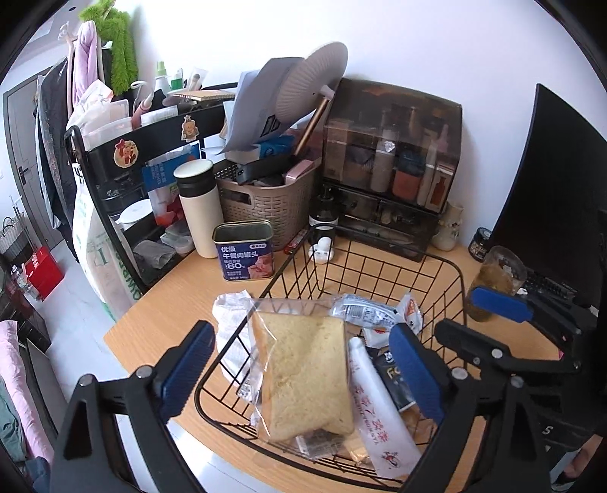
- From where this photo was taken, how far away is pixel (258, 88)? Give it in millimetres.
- about 246 millimeters
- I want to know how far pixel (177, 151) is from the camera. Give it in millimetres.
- about 523 millimeters
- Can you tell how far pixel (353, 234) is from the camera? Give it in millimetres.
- about 471 millimeters
